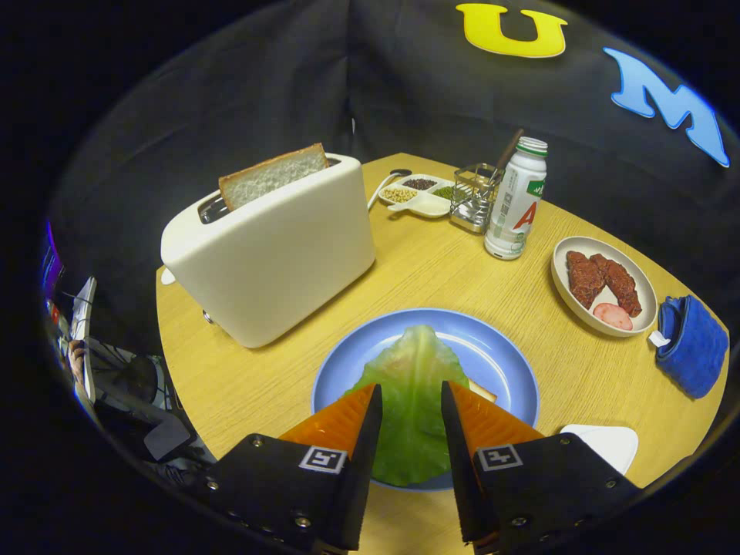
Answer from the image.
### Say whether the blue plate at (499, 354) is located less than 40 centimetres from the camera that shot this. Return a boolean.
true

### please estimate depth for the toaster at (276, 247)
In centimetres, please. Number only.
21.1

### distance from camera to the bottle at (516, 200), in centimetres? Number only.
25.6

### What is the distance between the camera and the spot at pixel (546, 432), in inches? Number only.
5.9

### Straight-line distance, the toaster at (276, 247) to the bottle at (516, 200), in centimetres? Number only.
27.8

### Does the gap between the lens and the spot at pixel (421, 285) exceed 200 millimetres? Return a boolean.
true

